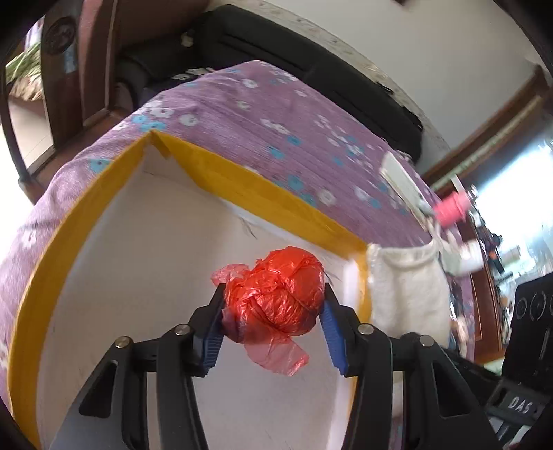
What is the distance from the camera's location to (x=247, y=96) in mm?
293

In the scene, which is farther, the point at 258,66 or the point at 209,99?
the point at 258,66

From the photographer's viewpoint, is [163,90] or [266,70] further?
[163,90]

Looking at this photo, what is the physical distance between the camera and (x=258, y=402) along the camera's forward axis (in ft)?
0.373

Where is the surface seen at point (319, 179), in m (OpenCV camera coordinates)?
(0.057, -0.069, 0.263)

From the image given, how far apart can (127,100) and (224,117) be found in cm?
104.3

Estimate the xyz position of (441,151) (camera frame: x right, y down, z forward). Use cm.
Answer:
(152.3, -74.9, 140.5)

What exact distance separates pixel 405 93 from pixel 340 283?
69.04 inches

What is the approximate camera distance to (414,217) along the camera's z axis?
0.425 metres

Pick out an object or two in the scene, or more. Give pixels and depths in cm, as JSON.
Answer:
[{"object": "yellow-rimmed tray", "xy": [262, 187], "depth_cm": 16.6}, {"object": "black sofa", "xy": [311, 58], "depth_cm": 98.6}, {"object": "purple flowered cloth", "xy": [276, 114], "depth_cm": 31.2}, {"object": "crumpled red plastic bag", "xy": [276, 294], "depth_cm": 9.4}]

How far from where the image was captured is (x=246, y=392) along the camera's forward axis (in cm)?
11.4

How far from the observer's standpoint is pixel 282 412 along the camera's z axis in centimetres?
11.6

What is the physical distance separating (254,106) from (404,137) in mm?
1472

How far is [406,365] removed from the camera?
60 mm

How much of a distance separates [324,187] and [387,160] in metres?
0.365

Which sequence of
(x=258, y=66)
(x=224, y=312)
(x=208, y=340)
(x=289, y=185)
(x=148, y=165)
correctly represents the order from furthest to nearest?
(x=258, y=66) → (x=289, y=185) → (x=148, y=165) → (x=224, y=312) → (x=208, y=340)

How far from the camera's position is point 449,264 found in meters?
0.403

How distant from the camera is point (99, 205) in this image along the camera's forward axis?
0.337 feet
